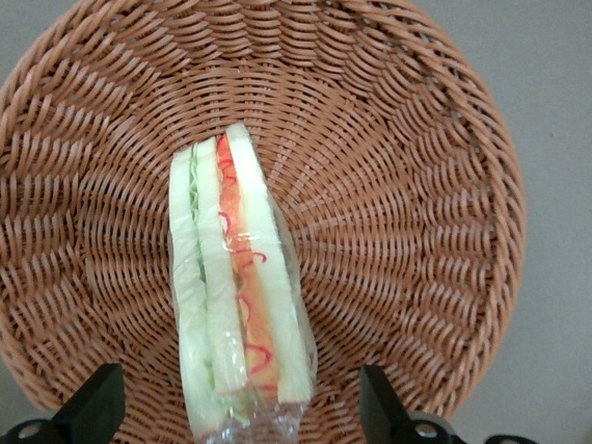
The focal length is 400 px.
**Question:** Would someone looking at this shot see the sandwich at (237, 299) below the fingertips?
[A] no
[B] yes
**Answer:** [A]

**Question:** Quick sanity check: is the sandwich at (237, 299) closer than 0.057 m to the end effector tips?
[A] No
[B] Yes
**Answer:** [B]

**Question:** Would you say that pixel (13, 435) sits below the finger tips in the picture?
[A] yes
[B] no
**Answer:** [A]

